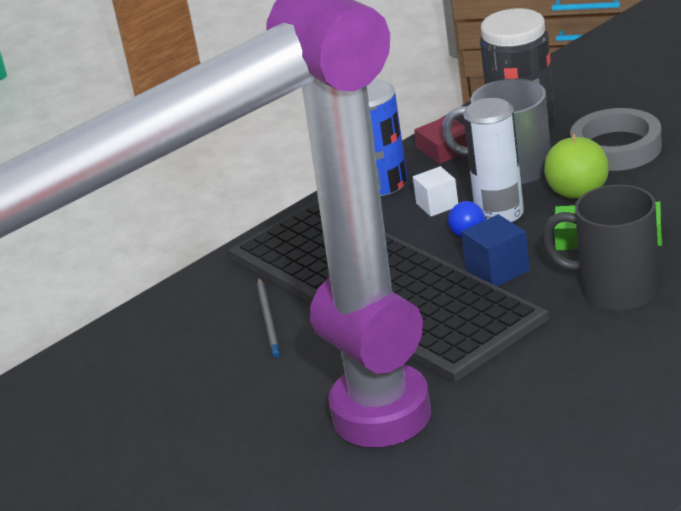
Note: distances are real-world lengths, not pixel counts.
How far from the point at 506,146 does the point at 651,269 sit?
0.719 feet

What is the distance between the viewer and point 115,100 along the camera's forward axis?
4.342 m

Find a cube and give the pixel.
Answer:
(495, 250)

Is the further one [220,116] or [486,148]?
[486,148]

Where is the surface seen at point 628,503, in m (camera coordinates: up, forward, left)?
(-0.211, 1.439, -0.245)

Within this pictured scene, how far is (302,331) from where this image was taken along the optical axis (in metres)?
1.724

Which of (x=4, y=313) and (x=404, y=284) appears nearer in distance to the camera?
(x=404, y=284)

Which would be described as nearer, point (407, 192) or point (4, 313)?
point (407, 192)

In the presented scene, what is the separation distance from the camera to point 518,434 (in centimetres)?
153.7

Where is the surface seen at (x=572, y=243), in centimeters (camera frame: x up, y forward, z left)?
(1.3, 177.4, -24.3)

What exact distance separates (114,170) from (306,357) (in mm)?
394

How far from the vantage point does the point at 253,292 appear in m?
1.798

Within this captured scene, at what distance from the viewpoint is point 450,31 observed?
421.9 centimetres

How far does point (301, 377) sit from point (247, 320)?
12.5cm

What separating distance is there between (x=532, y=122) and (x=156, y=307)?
0.461m

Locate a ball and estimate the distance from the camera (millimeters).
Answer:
[465, 216], 1801 millimeters

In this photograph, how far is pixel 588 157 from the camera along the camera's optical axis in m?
1.822

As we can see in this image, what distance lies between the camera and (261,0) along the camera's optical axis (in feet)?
15.544

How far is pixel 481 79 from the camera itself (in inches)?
150.10
